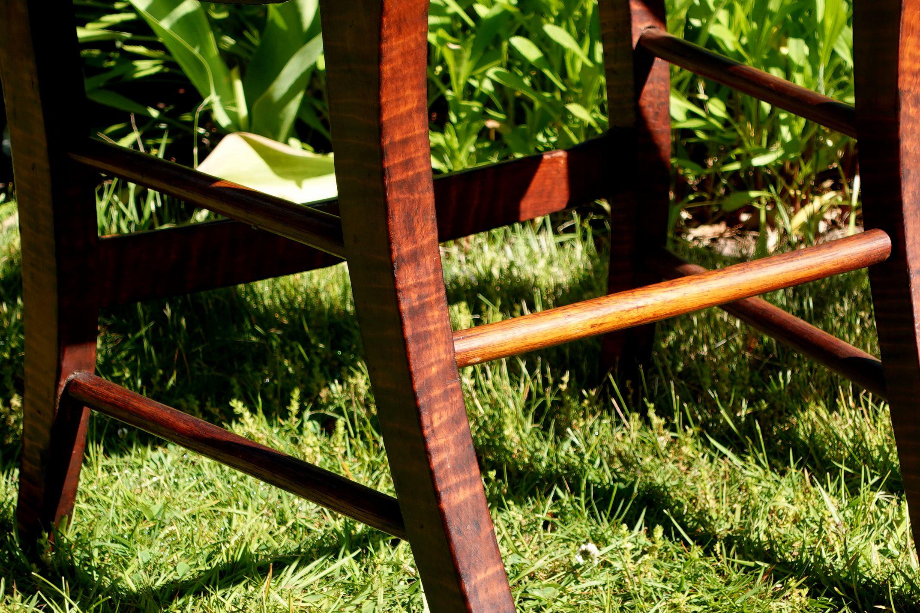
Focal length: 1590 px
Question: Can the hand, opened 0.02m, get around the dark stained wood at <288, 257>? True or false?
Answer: False.

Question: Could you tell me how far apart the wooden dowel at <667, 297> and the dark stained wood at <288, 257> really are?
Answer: 0.296m.

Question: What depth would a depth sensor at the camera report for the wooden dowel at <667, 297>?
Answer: 0.874m.

